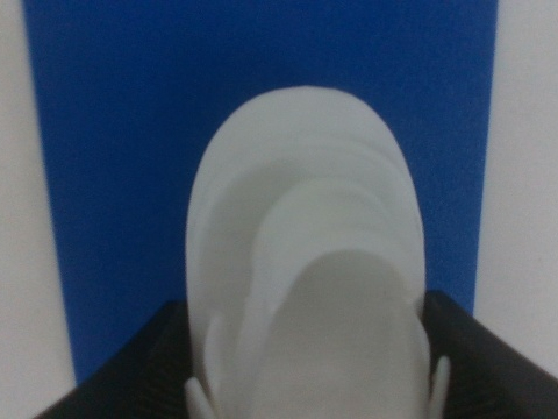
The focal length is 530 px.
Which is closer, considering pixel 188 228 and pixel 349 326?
pixel 349 326

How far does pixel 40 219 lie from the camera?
14.0 cm

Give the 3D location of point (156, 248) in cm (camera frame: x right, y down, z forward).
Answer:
(-3.3, 1.0, 14.1)

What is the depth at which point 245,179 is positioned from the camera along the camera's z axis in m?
0.12

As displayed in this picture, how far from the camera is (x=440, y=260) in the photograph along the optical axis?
0.14 meters

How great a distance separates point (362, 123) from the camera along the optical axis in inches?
4.91

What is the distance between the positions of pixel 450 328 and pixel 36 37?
0.12 metres

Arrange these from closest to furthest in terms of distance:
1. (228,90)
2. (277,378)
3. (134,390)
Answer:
(134,390) → (277,378) → (228,90)

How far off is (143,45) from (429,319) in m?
0.09

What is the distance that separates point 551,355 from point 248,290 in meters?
0.09

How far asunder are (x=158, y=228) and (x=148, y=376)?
0.180ft

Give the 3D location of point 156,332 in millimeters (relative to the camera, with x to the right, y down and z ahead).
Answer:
(-24, 24, 103)

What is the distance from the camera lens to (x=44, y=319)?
147mm

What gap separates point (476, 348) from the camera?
9.1 cm

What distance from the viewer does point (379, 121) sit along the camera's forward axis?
0.13m

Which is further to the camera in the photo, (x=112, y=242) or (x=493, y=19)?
(x=112, y=242)

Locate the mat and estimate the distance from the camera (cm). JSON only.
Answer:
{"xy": [116, 139], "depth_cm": 13.4}

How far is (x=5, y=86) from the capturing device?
132mm
